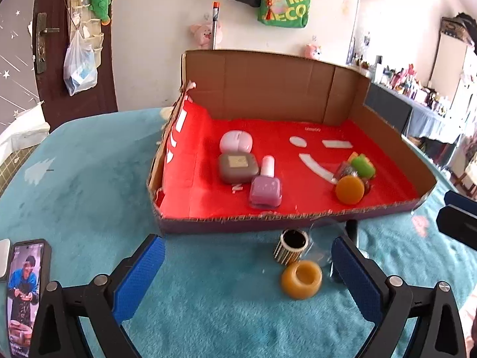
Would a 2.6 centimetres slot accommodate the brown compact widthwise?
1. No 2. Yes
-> 1.
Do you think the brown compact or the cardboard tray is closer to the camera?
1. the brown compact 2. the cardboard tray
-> 1.
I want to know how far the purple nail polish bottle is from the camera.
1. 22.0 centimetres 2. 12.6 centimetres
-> 1.
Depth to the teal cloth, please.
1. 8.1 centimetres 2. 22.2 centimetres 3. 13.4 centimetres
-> 3.
